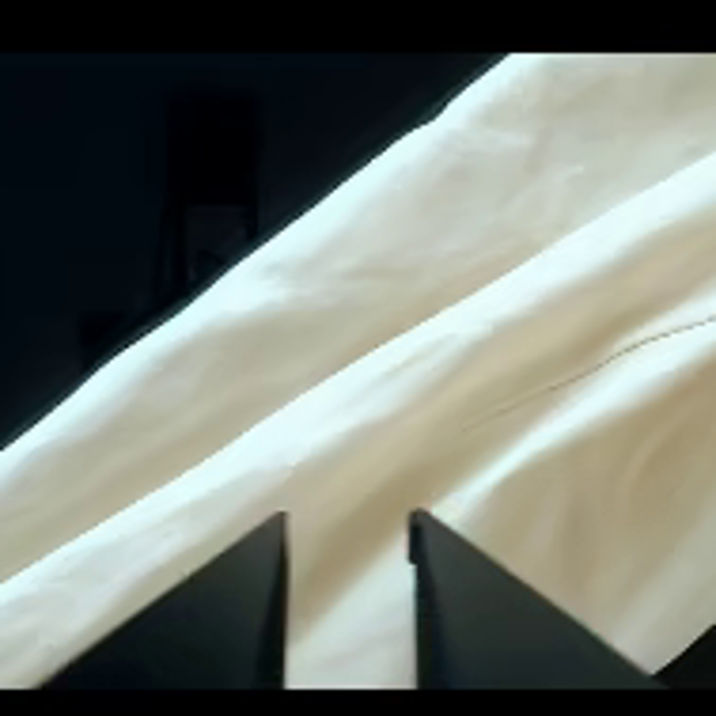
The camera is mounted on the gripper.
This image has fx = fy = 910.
- How far into the scene is the spot at pixel x=153, y=570, counting from the camera, in cm?
= 25.2
- From the viewpoint of this shot, is the spot at pixel x=592, y=267 under 11 centimeters away?
= No
- Depth reading at the spot at pixel x=698, y=350, in cm?
= 26.3
- Determine whether the spot at pixel x=70, y=623 is positioned at a distance of less than 18 centimeters from the camera.
= No
- Is the spot at pixel x=573, y=456 at less than 10 centimeters from the camera?
= No
- Depth to the spot at pixel x=429, y=361, please. Report lengths in cm.
= 25.4
- Tell me the distance from the viewpoint to the spot at pixel x=221, y=301. Report lengths in cm.
= 24.4
- What is the true 3D distance from the spot at pixel x=698, y=350 to the spot at pixel x=573, y=456, in cm?
= 4.7
